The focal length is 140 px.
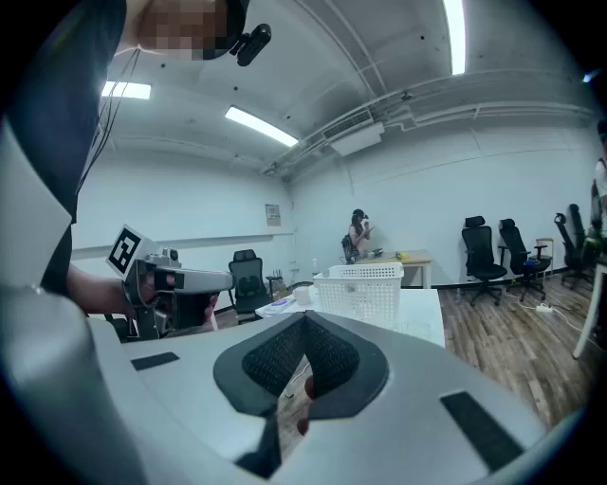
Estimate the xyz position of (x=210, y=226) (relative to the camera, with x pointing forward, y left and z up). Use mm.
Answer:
(2409, 1760, 274)

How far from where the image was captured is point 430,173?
1.873m

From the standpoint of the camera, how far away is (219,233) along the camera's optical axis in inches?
99.95

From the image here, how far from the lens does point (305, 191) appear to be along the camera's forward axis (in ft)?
12.062

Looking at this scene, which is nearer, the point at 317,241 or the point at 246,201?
the point at 246,201

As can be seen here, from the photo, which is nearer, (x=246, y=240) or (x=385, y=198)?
(x=385, y=198)

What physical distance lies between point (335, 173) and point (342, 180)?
26.8cm

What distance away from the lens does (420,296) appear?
63.2 centimetres

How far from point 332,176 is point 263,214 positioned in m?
1.854

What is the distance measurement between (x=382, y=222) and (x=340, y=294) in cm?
247.8

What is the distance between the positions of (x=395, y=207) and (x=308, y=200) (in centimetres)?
206.0

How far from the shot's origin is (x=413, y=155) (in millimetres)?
2000

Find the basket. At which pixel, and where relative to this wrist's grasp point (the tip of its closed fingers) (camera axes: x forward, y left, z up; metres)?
(365,288), offset (0.371, -0.226, -0.115)

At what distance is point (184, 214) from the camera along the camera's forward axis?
2.069m

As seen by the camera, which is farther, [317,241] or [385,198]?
[317,241]

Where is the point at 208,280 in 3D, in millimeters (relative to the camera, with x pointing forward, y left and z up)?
(159, 121, -50)

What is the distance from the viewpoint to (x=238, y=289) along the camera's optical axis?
198.0 centimetres

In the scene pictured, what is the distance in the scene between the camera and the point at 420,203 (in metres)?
2.052
